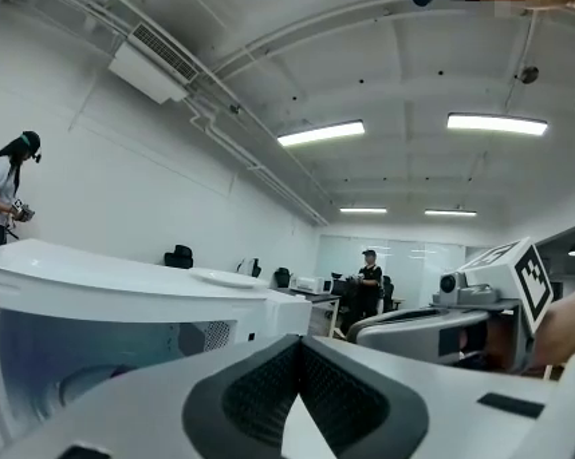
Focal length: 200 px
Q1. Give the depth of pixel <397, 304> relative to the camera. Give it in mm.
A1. I'd estimate 4858 millimeters.

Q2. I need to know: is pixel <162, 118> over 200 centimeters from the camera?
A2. yes

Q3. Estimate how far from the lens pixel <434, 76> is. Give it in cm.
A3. Estimated at 188.8 centimeters.

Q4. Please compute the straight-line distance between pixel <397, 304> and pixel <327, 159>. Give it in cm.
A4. Around 423.1 centimeters, point to point.

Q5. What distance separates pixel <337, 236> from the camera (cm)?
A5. I'd estimate 634.7 centimeters.

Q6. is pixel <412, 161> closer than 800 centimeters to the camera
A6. yes

